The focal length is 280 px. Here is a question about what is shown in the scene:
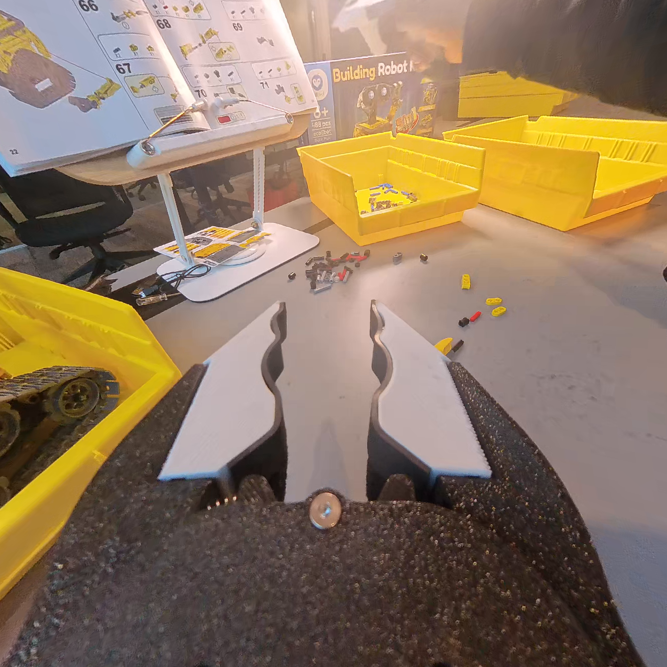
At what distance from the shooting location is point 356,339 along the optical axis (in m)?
0.28

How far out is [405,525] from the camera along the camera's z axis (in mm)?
50

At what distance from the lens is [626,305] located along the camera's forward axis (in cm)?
28.3

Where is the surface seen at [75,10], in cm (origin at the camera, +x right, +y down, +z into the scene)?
(-21.0, -26.3, 22.8)

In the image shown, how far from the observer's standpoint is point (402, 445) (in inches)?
2.69

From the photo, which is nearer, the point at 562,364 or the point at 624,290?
the point at 562,364

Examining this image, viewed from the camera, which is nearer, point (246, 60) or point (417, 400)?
point (417, 400)

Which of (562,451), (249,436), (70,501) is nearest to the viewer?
(249,436)

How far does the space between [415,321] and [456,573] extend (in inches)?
10.49

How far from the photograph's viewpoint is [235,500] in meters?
0.07

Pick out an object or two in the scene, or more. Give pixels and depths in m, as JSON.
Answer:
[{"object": "grey table", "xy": [541, 397], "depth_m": 0.217}, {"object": "yellow bin", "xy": [151, 375], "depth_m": 0.214}, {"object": "kit box", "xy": [379, 93], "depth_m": 0.572}, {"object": "dark sleeve", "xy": [577, 47], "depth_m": 0.268}, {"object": "booklet", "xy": [144, 72], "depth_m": 0.258}, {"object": "tracked model", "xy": [61, 393], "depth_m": 0.209}]

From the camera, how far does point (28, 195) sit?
1.59m

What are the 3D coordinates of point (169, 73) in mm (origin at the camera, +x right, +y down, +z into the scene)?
(-161, -256, 276)

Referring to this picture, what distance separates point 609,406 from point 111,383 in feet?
1.30

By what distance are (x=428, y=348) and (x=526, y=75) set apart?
1.329ft

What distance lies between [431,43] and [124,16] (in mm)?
340

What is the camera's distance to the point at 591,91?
28.6 cm

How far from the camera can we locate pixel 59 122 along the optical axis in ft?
0.75
